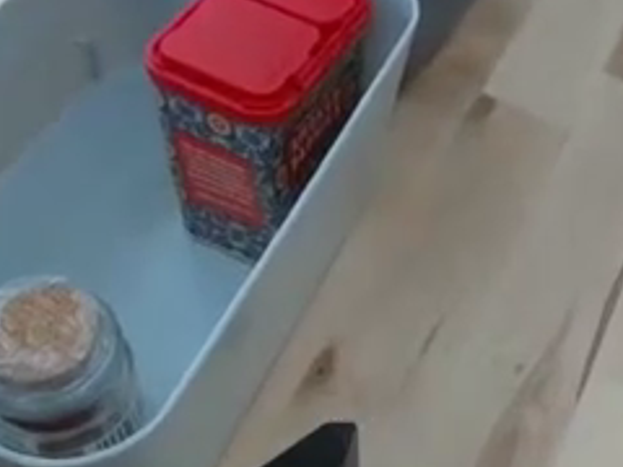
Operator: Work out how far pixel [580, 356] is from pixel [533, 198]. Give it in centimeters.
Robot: 7.4 cm
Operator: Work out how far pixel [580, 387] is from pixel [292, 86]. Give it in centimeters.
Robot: 14.0 cm
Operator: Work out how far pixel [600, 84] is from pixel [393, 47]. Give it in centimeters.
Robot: 14.6 cm
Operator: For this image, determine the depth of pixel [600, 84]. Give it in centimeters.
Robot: 37.6 cm
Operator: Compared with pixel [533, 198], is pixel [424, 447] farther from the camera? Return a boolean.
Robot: false
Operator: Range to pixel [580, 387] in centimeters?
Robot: 28.0 cm
